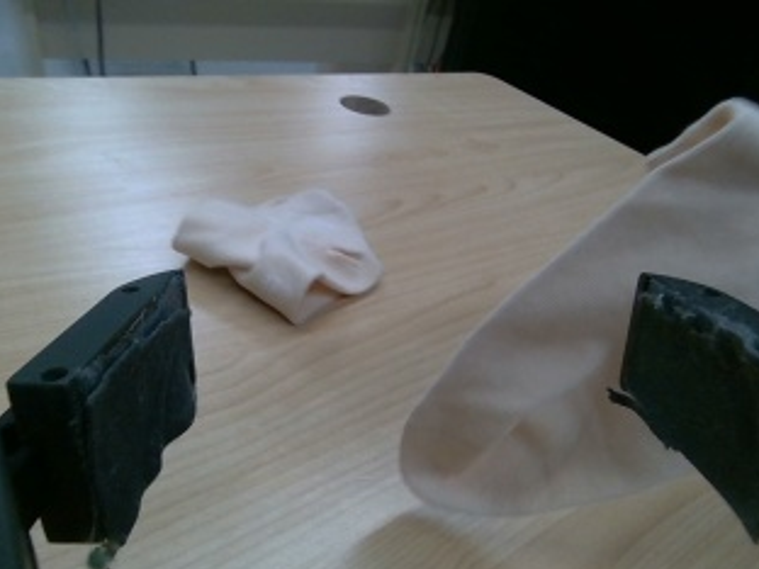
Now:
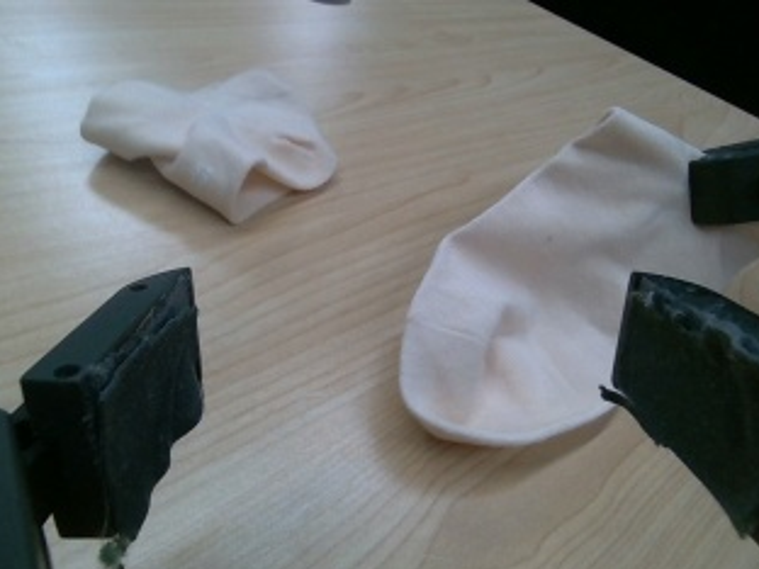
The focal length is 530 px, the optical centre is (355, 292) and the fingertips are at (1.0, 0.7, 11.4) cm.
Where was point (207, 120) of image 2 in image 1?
[276, 236]
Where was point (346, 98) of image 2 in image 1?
[387, 206]
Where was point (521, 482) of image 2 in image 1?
[539, 564]
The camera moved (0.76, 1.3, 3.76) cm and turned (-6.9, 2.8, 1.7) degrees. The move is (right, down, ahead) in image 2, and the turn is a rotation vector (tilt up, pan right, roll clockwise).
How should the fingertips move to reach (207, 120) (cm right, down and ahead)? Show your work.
In image 1: (276, 236)
Lens distortion: small
Corrected for the turn = (276, 236) rotated by (6.9, -2.8, -1.7) degrees = (245, 172)
Disparity in y = 172 - 120 = 52 px
Pixels from centre = 172 - 292 = -120 px
Depth = (focal length × move down - pixels from centre × move ahead) / disparity = (530 × 1.3 - (-120) × 3.76) / 52 = (689 - (-451.2)) / 52 = 1140.2 / 52 = 21.9 cm
Right of the camera = (x - centre x) × depth / focal length = (207 - 355) × 21.9 / 530 = -6.1 cm
Down from the camera = (y - centre y) × depth / focal length = (120 - 292) × 21.9 / 530 = -7.1 cm
From the fingertips = (right, down, depth) - fingertips = (-6.1, -7.1, 21.9) - (1.0, 0.7, 11.4) = (-7.1, -7.8, 10.5) cm
If I closed now, would that point be between the fingertips? no
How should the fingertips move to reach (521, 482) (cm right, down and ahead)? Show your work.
In image 1: (539, 564)
Lens distortion: small, but the parallax is too slight for a reliable depth
Depth by eye ≈ 15.4 cm
Right of the camera = (x - centre x) × depth / focal length = (521 - 355) × 15.4 / 530 = 4.8 cm
Down from the camera = (y - centre y) × depth / focal length = (482 - 292) × 15.4 / 530 = 5.5 cm
From the fingertips = (right, down, depth) - fingertips = (4.8, 5.5, 15.4) - (1.0, 0.7, 11.4) = (3.8, 4.8, 4.0) cm
If I closed now, would that point be between the fingertips? no
